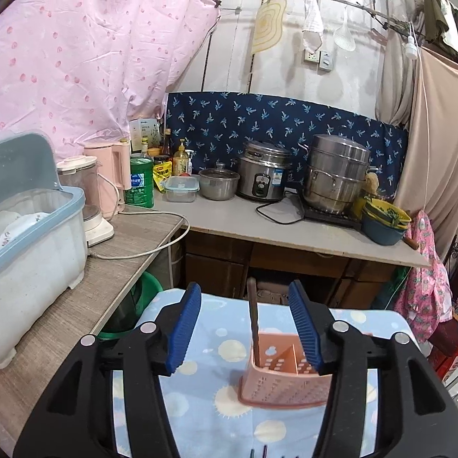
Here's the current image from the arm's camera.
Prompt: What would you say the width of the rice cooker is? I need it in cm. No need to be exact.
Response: 23

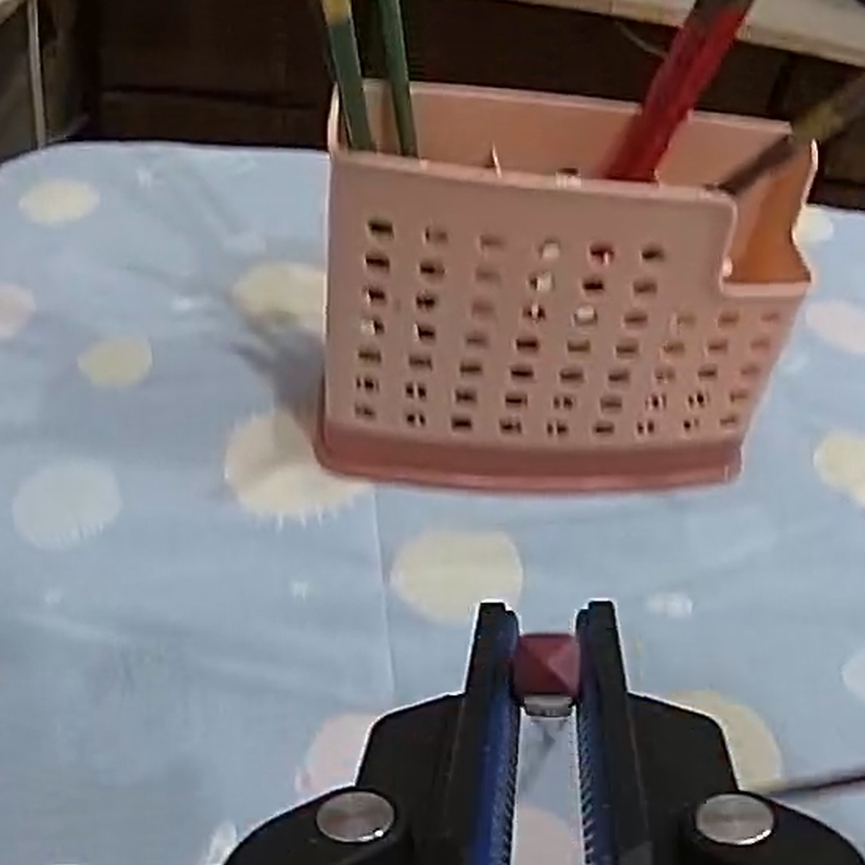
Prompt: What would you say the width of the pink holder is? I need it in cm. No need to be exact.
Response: 18

